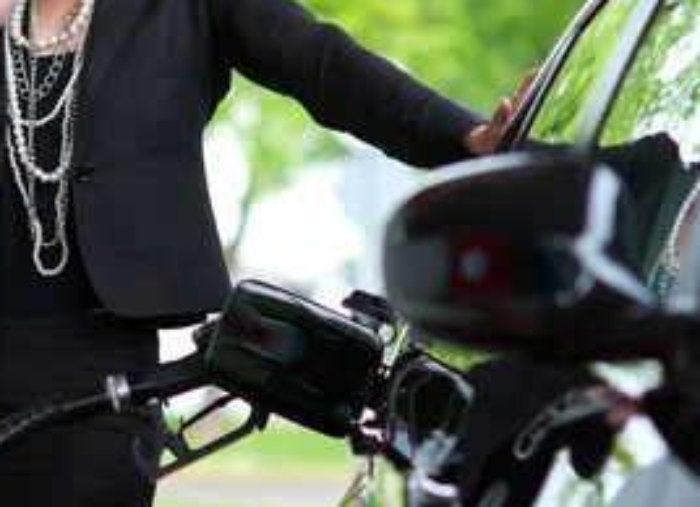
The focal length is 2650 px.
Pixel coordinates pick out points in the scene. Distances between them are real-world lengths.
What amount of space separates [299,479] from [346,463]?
177 centimetres

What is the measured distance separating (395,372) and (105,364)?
35.6 inches

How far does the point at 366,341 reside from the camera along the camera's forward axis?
10.8 ft

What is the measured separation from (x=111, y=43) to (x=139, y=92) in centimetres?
9

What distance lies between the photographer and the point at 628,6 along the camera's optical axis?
3.05m

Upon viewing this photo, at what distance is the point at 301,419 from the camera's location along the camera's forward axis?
3.30 meters

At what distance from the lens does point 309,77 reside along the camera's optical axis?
3879 mm

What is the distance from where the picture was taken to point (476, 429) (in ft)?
8.15

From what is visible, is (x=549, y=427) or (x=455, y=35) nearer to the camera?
(x=549, y=427)

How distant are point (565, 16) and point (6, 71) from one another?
65.0 feet

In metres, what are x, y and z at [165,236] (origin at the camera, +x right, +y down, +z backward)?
(-0.27, -0.03, -3.94)

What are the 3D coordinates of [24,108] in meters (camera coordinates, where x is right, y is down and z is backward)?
(-0.50, -0.22, -4.04)

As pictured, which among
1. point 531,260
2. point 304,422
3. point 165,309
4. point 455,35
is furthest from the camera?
point 455,35

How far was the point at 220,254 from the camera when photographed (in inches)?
157

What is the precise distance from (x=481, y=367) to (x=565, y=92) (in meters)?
0.67

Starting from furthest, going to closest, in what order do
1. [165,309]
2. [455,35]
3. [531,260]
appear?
[455,35] > [165,309] > [531,260]

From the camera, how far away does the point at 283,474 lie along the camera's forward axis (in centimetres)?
2305

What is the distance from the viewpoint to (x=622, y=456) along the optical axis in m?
1.98

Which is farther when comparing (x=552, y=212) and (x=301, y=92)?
(x=301, y=92)

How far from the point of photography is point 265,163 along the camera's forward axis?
25.6 meters

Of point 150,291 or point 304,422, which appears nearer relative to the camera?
point 304,422

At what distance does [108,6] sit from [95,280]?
1.50ft

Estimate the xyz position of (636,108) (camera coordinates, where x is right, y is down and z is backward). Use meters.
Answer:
(0.29, -0.15, -2.73)
